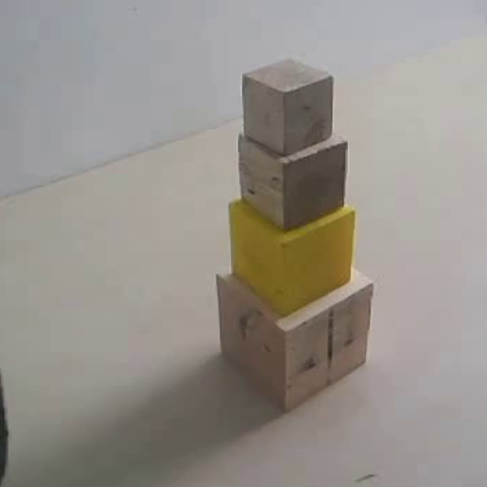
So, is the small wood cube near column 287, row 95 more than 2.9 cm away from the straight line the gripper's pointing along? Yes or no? No.
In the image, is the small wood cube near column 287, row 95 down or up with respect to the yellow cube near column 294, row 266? Up.
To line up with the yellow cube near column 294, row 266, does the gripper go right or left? Right.
